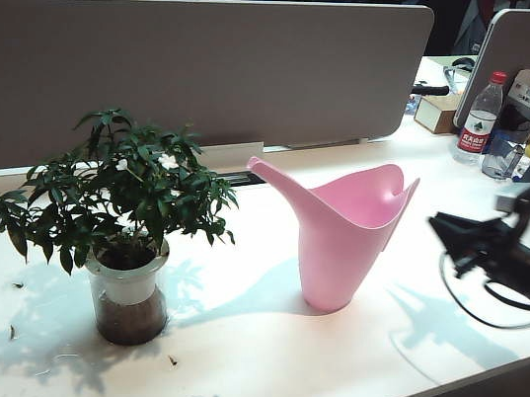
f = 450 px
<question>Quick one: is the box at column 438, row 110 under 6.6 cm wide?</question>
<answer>no</answer>
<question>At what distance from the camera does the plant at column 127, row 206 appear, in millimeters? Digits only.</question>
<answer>479</answer>
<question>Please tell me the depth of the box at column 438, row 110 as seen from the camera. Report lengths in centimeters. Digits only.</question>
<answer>133</answer>
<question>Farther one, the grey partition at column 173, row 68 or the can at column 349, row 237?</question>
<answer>grey partition</answer>
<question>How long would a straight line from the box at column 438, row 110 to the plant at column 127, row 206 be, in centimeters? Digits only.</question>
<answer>115</answer>
